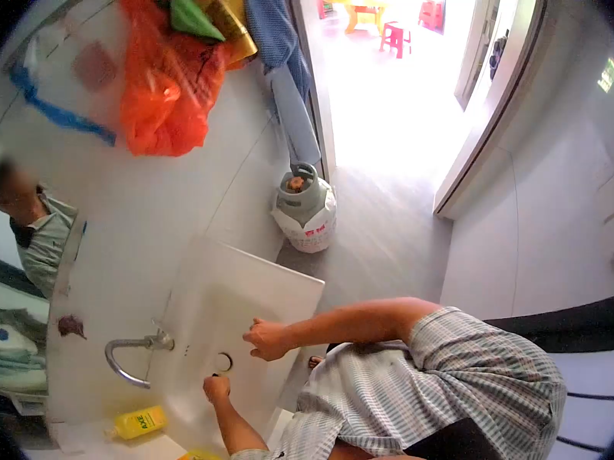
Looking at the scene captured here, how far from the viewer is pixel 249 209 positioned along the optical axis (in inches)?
38.64

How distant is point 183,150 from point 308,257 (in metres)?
1.250

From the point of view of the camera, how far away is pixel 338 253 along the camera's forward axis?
165.3cm

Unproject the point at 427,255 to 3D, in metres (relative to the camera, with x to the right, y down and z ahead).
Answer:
(0.822, 0.170, 1.463)

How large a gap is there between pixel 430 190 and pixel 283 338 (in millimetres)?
1737

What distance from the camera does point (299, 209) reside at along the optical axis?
105.0 centimetres

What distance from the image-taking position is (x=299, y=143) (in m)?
1.060

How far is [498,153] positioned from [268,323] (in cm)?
112.9

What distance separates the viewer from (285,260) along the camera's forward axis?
1.550m

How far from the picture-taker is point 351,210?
172.7 cm

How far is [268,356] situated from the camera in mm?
456

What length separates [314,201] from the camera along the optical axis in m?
1.062

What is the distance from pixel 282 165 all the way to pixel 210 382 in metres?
0.992

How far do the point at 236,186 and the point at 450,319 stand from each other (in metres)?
0.848

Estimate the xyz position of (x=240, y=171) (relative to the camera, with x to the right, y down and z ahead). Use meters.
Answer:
(-0.268, -0.236, 0.904)

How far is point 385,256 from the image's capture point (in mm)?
1510

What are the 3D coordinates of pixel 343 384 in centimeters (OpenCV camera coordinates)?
(5.5, 23.8, 30.5)

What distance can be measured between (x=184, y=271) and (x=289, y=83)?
2.584 feet
